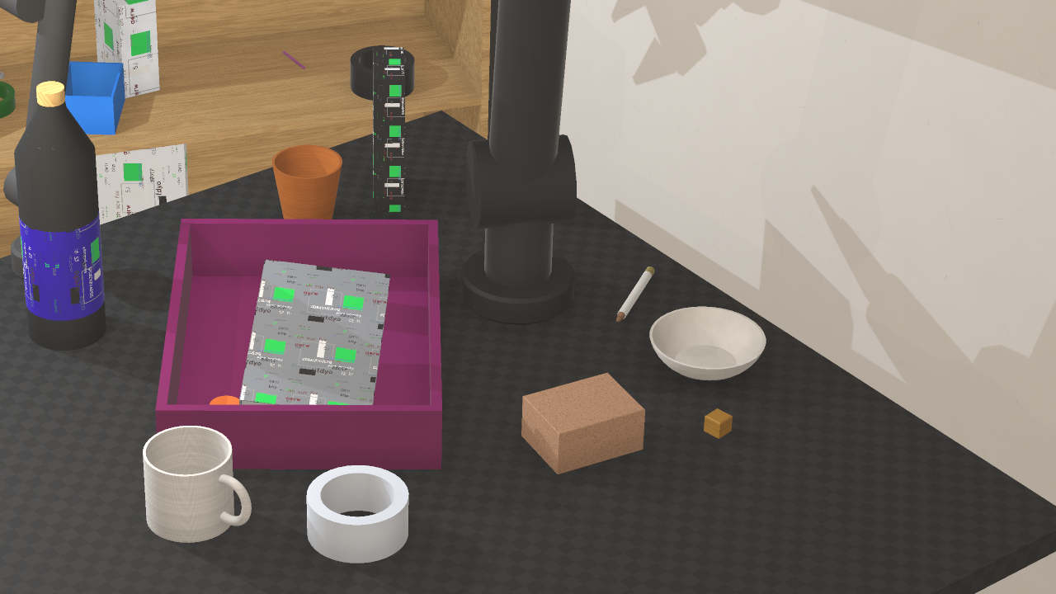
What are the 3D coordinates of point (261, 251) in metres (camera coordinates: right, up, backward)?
(-0.313, 0.054, -3.226)

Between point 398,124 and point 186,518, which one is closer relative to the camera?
point 186,518

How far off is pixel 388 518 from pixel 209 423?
9.57 inches

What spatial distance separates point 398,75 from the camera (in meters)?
3.299

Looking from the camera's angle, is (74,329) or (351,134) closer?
(74,329)

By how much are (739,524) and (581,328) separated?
405 mm

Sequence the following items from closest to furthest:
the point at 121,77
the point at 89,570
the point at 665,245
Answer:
the point at 89,570 → the point at 665,245 → the point at 121,77

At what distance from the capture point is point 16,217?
4619 millimetres

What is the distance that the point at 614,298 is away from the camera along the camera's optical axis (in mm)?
3231

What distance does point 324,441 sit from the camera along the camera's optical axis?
2.901 metres

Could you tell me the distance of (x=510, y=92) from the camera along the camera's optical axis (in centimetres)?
302.1

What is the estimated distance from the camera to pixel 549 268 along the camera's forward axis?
3.192 metres

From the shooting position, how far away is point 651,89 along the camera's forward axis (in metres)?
3.586

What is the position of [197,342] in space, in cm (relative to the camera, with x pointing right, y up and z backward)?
(-37.5, -5.2, -311.7)

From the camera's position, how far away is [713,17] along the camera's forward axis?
11.279ft

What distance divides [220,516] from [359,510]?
148 millimetres

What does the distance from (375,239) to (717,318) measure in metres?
0.414

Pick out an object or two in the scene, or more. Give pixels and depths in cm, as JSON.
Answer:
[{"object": "book", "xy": [315, 336], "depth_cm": 300.2}, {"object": "box", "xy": [582, 423], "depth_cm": 291.3}]
